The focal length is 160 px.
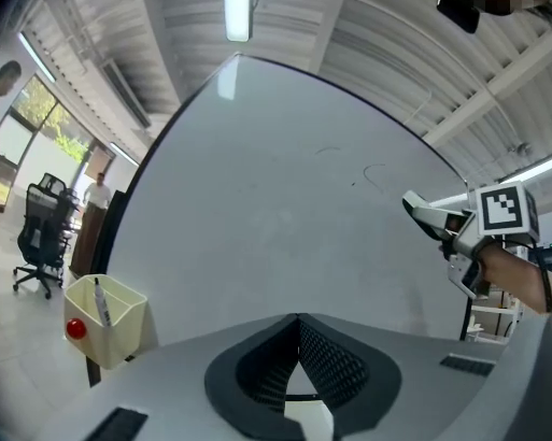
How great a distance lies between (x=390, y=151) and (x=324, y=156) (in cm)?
25.3

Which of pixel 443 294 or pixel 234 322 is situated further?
pixel 443 294

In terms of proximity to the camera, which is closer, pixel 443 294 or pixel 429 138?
pixel 443 294

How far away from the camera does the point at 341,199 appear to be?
13.89 inches

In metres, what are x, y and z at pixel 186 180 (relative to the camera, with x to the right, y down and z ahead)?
(-0.183, -0.083, 0.317)

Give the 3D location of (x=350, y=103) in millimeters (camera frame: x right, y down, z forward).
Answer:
(228, -392, 440)

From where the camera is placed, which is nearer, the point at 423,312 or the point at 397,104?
the point at 423,312

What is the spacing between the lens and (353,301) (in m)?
0.30

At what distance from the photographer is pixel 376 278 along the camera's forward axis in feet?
1.05

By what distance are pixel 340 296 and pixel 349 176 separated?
0.28m

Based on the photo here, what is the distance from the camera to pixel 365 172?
383mm

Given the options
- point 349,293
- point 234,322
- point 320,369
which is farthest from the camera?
point 349,293

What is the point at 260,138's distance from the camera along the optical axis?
36.1 cm

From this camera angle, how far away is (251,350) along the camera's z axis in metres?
0.06

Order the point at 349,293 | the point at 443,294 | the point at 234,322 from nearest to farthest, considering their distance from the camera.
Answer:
the point at 234,322, the point at 349,293, the point at 443,294

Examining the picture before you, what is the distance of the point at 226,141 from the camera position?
1.142 ft

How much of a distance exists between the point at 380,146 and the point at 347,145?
5.20 inches

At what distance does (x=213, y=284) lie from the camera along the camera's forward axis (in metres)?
0.28

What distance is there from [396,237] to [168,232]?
20.69 inches

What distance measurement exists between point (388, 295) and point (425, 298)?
0.17m

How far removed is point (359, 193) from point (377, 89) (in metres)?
1.82

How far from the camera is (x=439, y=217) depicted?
0.17 m

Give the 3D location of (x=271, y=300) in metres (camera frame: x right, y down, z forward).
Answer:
(-0.011, 0.150, 0.284)
